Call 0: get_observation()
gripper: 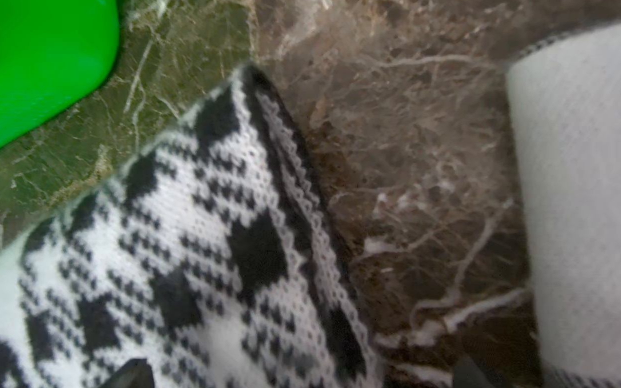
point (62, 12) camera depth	159mm
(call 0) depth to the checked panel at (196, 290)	106mm
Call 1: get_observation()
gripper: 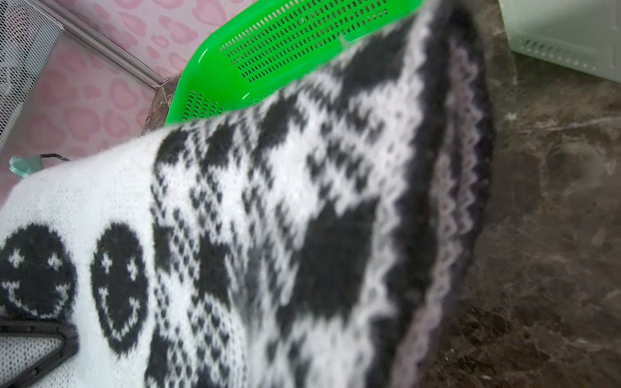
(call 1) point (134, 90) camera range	837mm
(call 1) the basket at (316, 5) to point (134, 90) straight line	628mm
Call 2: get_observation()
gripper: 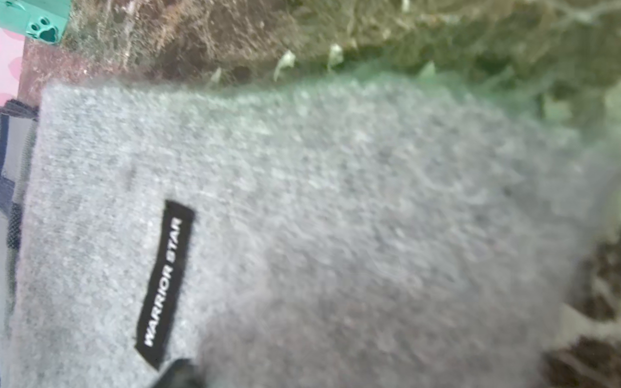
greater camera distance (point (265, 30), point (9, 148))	point (9, 148)
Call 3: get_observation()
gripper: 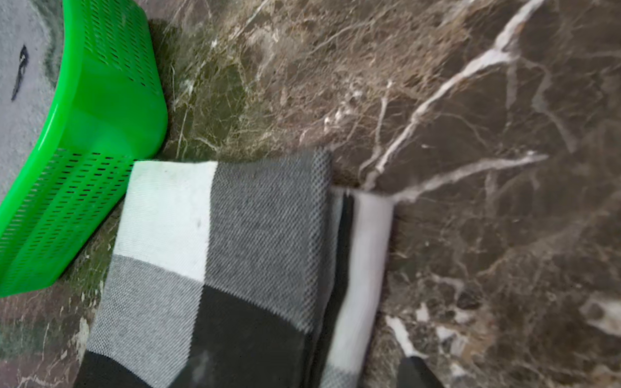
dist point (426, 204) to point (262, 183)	91mm
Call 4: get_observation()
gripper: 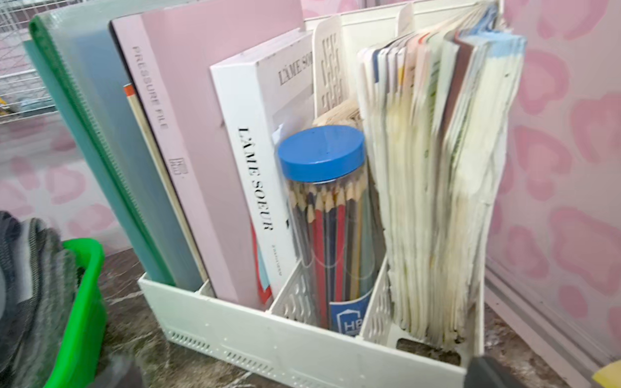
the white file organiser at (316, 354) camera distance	281mm
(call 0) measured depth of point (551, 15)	110mm
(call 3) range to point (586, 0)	134mm
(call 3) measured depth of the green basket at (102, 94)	245mm
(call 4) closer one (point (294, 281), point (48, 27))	point (48, 27)
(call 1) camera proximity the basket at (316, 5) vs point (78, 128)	the basket at (316, 5)
